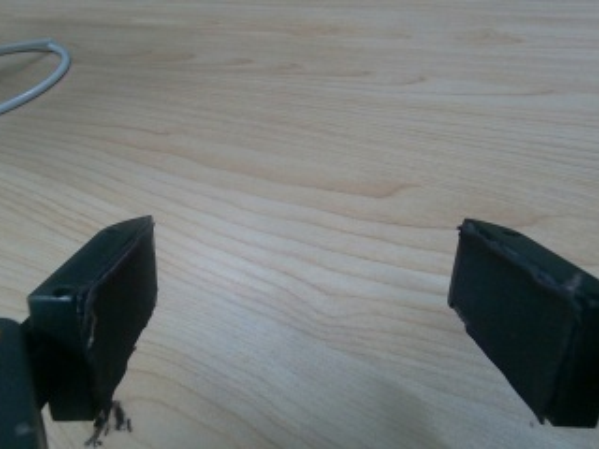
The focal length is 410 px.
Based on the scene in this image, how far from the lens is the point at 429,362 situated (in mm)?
125

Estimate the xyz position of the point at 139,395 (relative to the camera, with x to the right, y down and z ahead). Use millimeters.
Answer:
(-50, 53, 122)

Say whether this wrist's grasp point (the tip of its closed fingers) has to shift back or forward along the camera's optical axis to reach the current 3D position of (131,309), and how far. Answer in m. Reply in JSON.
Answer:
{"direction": "back", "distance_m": 0.034}

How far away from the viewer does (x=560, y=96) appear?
22.2 cm

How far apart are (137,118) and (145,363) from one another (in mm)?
165

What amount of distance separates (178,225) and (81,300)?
0.116 m

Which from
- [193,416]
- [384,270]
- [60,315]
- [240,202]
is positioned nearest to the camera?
[60,315]

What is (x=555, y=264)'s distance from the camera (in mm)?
76

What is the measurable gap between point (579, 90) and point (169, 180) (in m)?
0.216

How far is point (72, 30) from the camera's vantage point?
36.9cm

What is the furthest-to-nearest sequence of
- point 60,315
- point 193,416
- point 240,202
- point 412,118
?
1. point 412,118
2. point 240,202
3. point 193,416
4. point 60,315

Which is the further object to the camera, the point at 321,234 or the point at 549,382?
the point at 321,234

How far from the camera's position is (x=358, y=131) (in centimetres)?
21.3

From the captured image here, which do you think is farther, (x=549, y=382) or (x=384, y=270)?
(x=384, y=270)

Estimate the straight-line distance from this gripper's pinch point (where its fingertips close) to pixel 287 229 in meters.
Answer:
0.055

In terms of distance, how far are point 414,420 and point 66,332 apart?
0.094 meters

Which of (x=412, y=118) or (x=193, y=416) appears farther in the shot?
(x=412, y=118)

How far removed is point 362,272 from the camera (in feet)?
0.493

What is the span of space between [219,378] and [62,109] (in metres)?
0.227

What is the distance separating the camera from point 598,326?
66 mm

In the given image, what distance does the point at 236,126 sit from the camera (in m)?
0.226

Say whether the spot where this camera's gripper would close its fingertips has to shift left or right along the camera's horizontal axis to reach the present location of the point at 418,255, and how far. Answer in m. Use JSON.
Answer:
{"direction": "right", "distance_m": 0.045}

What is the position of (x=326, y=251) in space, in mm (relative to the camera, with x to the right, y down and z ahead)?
(10, 10, 158)

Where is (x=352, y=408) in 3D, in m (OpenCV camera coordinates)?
(0.015, 0.052, 0.117)

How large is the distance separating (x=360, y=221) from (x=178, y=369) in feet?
0.291

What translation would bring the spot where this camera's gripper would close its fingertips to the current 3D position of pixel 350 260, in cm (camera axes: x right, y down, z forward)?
(2.0, 0.7, 4.1)

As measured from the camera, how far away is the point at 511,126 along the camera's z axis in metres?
0.207
